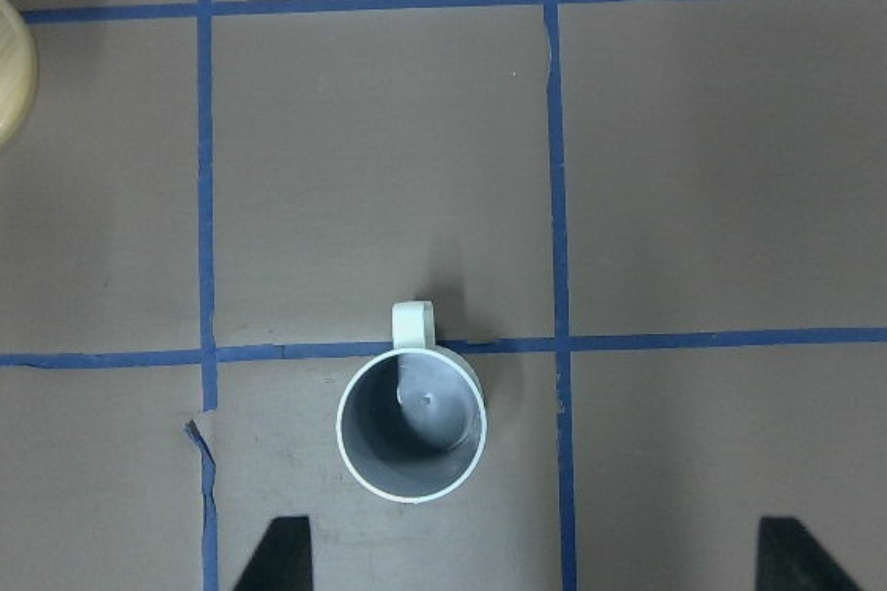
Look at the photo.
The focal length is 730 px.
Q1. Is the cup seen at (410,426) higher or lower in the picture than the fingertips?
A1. Higher.

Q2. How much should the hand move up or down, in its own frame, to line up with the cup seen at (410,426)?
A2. Down 8.4 cm.

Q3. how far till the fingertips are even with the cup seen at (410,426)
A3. 32.6 cm.

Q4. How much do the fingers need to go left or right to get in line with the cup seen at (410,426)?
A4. Left 5.7 cm.

